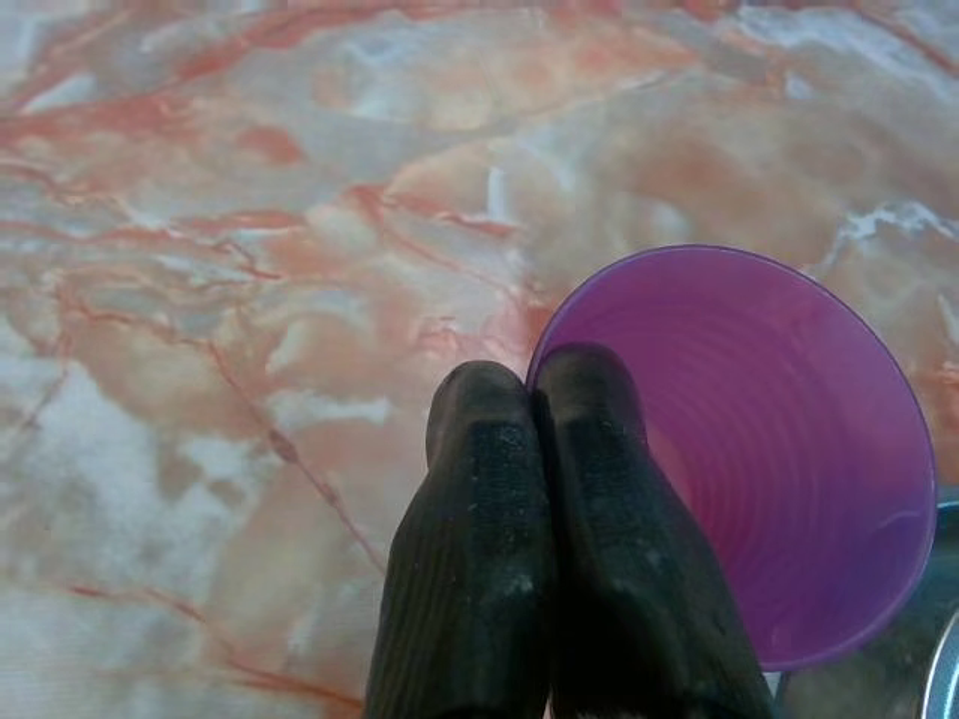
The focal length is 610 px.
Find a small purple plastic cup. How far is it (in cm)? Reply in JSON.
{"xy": [787, 430], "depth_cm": 13.6}
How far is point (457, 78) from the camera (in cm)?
28.7
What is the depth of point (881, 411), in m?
0.118
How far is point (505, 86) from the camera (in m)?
0.290
